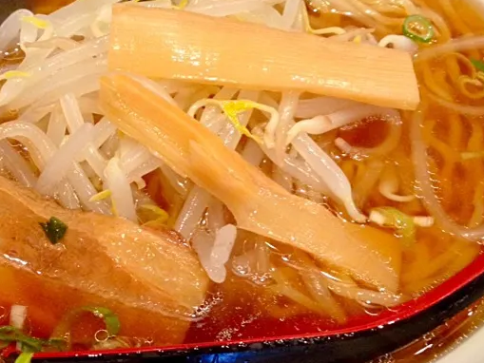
the menma bamboo shoot at (257,58) measured width (inches): 0.7
the menma bamboo shoot at (257,58) depth value (inches): 10.4
the menma bamboo shoot at (257,58) overall length (inches): 3.3
